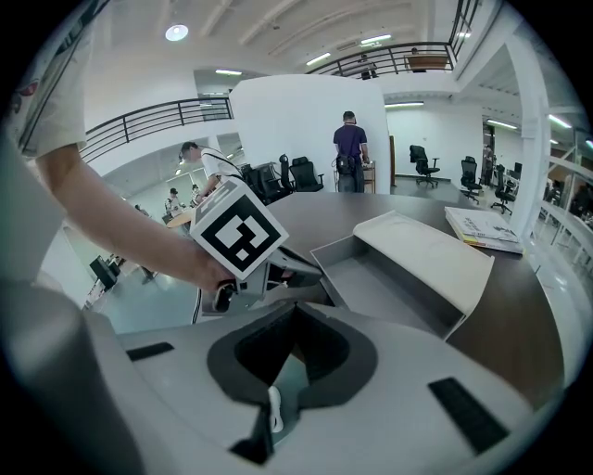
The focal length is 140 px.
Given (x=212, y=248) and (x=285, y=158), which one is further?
(x=285, y=158)

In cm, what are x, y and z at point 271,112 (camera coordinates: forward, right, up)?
(256.3, -56.4, 278.0)

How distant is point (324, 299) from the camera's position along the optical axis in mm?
241

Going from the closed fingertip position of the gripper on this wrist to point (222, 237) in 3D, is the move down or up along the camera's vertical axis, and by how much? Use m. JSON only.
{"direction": "up", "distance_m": 0.051}

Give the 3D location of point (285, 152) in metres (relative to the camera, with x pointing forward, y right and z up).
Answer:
(2.941, -0.227, 1.886)

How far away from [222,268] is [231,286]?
0.028 meters

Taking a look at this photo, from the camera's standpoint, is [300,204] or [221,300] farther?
[300,204]

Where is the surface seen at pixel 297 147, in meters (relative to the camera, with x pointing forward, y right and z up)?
(2.716, 0.047, 1.882)

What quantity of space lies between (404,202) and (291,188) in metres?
2.522

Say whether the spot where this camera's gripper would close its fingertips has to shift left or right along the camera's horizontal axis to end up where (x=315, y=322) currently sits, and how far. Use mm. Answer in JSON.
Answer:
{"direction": "right", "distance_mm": 19}

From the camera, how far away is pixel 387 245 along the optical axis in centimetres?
22.4

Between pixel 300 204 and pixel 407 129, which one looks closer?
pixel 300 204

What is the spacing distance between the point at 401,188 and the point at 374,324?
417.5 cm

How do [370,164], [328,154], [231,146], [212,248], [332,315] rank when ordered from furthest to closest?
1. [231,146]
2. [328,154]
3. [370,164]
4. [212,248]
5. [332,315]

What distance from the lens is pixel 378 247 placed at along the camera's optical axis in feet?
0.749

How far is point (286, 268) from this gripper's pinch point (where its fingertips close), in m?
0.058

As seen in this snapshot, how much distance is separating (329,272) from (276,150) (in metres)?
3.487

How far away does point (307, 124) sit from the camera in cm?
235.4

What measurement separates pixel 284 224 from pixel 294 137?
2897 millimetres

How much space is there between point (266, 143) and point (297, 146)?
36.59 inches

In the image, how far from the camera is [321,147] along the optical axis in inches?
96.48

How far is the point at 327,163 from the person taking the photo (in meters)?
2.573

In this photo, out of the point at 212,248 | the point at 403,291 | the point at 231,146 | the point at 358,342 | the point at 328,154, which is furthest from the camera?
the point at 231,146

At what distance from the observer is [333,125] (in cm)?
212.2

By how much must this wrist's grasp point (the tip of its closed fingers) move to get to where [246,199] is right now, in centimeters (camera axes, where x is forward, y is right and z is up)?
(0.6, -3.5, 8.2)

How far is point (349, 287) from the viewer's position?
24.6cm

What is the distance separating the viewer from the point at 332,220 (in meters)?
0.525
